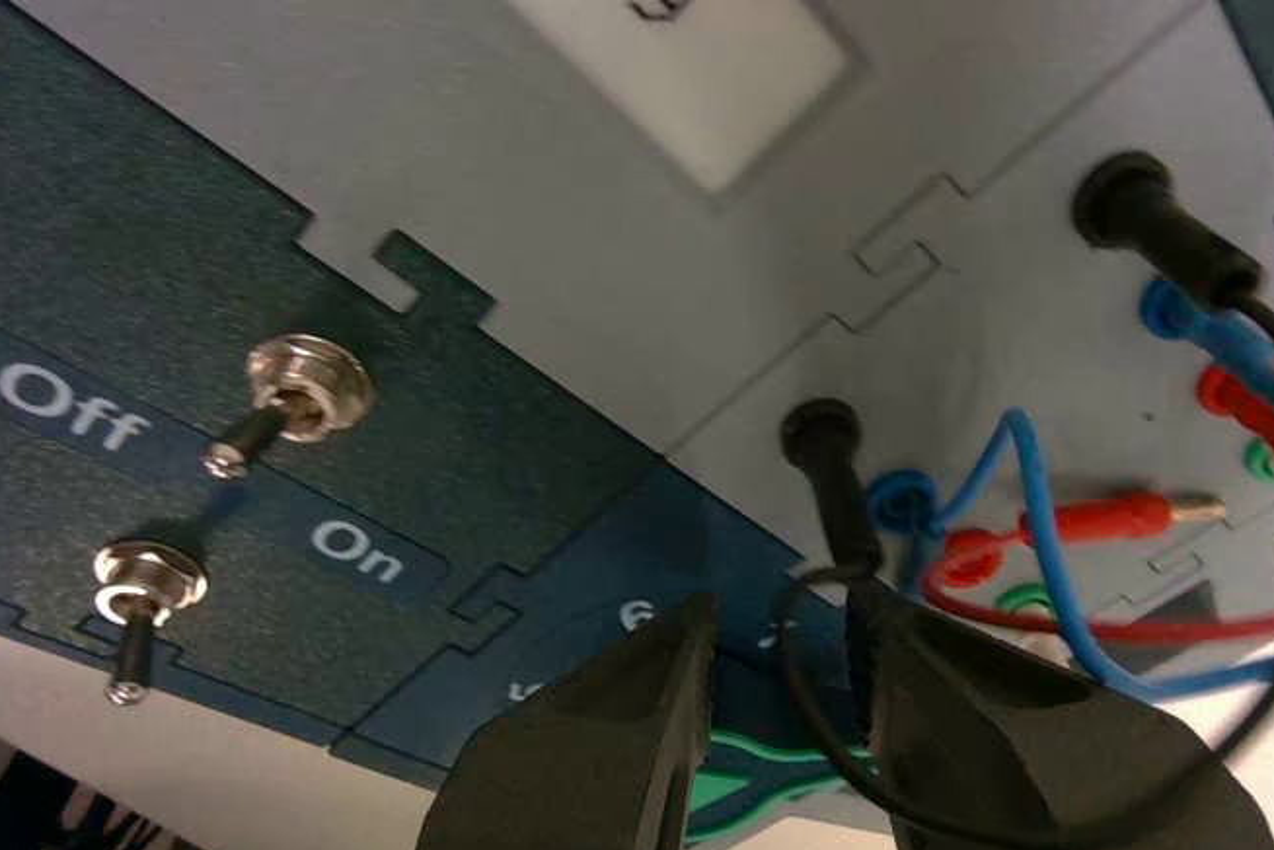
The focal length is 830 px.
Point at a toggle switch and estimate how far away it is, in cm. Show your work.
Position in the image: (308, 379)
Opposite edges: (253, 351), (296, 441)
Size in pixels = √((296 - 253)² + (441 - 351)²) = 100 px
Physical size ≈ 1.4 cm
Depth = focal length · physical size / size in pixels = 830 · 1.4 / 100 = 11.6 cm
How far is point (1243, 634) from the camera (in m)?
0.187
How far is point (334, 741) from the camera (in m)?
0.182
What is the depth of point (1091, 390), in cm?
14.2
